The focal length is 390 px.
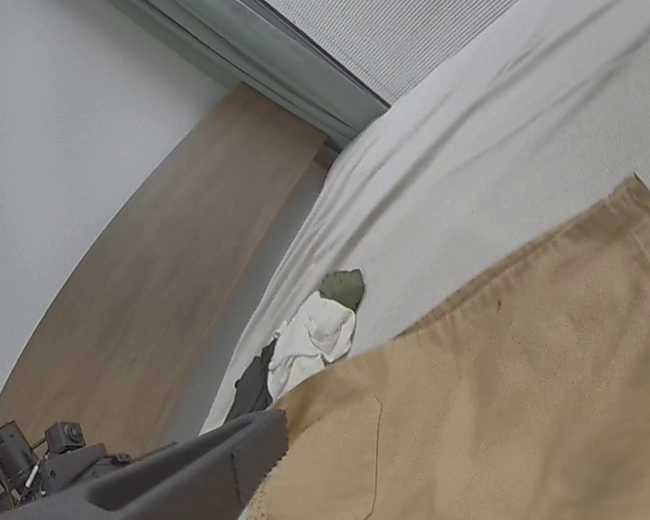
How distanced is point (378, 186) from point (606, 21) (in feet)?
1.722

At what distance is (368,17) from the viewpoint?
1.159 meters

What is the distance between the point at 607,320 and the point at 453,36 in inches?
45.42

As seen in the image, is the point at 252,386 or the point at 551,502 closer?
the point at 551,502

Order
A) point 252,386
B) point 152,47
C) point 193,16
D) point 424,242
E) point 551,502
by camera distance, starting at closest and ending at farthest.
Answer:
point 551,502
point 424,242
point 252,386
point 193,16
point 152,47

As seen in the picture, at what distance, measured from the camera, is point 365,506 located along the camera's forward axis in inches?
10.75

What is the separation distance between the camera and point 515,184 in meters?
0.359

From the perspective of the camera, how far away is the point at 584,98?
31.8cm

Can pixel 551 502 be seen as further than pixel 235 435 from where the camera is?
Yes

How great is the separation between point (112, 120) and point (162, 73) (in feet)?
0.890

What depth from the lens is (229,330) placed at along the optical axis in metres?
1.175

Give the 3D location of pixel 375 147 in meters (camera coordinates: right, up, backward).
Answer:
(0.128, 0.306, -1.065)

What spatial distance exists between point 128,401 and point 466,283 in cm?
94.8

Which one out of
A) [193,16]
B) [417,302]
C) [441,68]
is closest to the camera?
[417,302]

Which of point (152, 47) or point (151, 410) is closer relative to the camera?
point (151, 410)

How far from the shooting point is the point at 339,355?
1.689 feet

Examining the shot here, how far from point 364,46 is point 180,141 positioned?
0.680 metres

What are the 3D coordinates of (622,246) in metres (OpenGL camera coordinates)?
(0.180, 0.005, -0.197)

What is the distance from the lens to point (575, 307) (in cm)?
21.0

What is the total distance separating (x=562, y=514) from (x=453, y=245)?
12.03 inches

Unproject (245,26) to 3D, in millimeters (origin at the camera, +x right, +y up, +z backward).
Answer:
(-306, 744, -1222)

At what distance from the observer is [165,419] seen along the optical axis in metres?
0.996

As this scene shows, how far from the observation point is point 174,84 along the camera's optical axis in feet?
4.611
